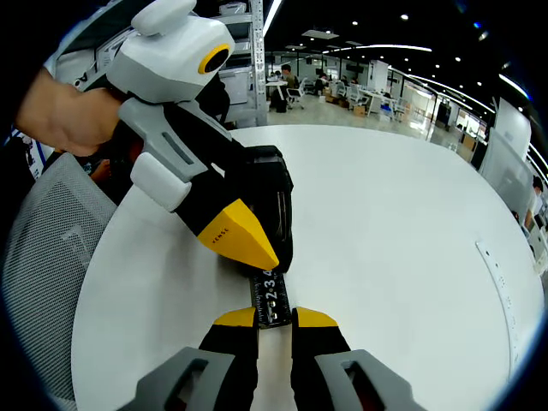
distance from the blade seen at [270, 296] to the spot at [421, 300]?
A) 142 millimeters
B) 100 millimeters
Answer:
A
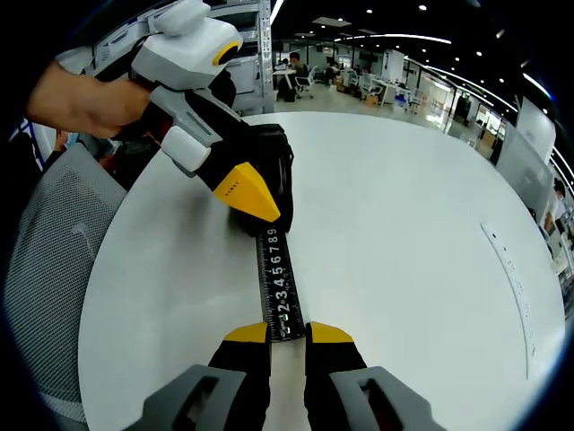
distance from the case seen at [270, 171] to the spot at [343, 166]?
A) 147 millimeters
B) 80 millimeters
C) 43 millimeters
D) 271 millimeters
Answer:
A
